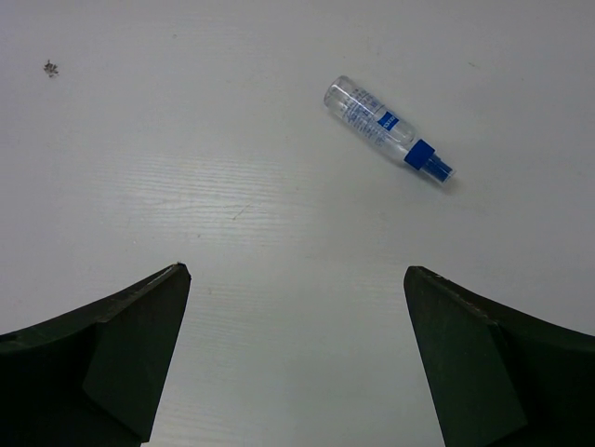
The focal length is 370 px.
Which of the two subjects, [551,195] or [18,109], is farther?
[18,109]

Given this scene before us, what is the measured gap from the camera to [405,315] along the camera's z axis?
0.30 metres

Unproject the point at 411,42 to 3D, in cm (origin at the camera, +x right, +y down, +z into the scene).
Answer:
(11.3, -17.3, 35.1)

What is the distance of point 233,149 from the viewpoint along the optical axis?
346 millimetres

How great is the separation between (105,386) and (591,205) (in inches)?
14.47

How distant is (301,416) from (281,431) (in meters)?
0.02

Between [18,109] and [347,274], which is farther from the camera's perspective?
[18,109]

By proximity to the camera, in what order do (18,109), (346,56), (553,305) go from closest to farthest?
(553,305) < (346,56) < (18,109)

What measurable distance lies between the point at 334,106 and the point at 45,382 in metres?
0.30

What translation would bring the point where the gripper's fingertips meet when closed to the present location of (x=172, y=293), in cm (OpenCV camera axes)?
(-4.4, 0.5, -1.6)

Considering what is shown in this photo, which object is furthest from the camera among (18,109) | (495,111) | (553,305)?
(18,109)

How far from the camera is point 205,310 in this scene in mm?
316

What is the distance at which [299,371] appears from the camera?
29.7 centimetres

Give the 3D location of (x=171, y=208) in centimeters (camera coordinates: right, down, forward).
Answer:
(-11.4, -1.3, 33.9)

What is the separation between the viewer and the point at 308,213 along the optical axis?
0.33m

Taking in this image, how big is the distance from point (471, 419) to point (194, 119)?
0.34 meters

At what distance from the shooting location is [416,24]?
0.35 m

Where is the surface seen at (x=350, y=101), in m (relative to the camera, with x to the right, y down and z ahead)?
(0.048, -0.103, 0.315)

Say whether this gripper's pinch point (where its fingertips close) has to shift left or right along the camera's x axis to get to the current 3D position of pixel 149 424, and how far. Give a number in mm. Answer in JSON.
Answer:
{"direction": "left", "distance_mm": 45}

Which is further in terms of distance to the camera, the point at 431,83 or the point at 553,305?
the point at 431,83

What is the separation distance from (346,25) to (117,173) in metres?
0.27

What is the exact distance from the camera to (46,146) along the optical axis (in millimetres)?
368

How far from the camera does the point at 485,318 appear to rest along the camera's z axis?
0.284 ft

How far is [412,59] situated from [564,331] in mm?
327

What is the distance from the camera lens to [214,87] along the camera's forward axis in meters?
0.36

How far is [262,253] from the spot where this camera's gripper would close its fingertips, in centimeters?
17.5

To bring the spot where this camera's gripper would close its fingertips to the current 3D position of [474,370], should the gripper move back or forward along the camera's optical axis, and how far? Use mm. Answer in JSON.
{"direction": "back", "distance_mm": 60}
